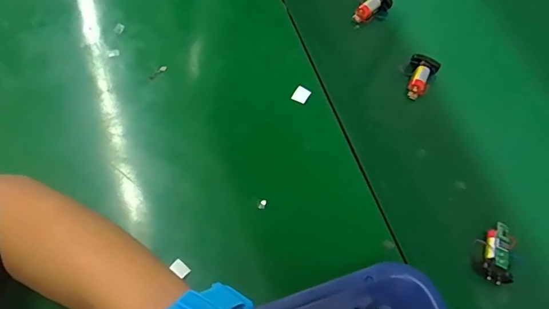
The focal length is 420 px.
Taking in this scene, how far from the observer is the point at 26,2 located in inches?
17.83

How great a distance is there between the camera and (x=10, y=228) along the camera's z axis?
9.92 inches

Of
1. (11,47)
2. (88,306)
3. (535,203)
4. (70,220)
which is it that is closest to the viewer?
(88,306)

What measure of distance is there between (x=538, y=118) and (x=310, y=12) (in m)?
0.34

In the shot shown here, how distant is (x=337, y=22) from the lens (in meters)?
0.60

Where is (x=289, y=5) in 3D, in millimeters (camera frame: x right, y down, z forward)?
(21, -211, 592)

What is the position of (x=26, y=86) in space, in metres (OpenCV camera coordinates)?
(-0.243, -0.066, 0.408)

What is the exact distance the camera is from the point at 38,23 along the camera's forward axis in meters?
0.45

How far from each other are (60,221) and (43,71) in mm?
223

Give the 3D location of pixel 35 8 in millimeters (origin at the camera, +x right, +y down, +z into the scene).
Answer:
(-258, -158, 451)

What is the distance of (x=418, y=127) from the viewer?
2.069 feet

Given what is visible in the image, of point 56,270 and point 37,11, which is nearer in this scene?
point 56,270

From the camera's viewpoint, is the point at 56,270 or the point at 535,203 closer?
the point at 56,270

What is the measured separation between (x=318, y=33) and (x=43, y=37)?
0.35 metres

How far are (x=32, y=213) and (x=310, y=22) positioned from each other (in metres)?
0.46

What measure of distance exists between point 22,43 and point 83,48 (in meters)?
0.06

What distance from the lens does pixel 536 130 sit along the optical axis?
0.55 meters

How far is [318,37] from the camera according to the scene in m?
0.61

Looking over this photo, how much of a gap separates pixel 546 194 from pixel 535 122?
9.6 centimetres

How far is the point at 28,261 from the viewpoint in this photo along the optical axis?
242 millimetres

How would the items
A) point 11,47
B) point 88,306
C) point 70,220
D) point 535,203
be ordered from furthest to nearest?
point 535,203, point 11,47, point 70,220, point 88,306

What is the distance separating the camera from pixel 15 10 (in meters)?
0.45

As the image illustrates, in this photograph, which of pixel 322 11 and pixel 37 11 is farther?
pixel 322 11
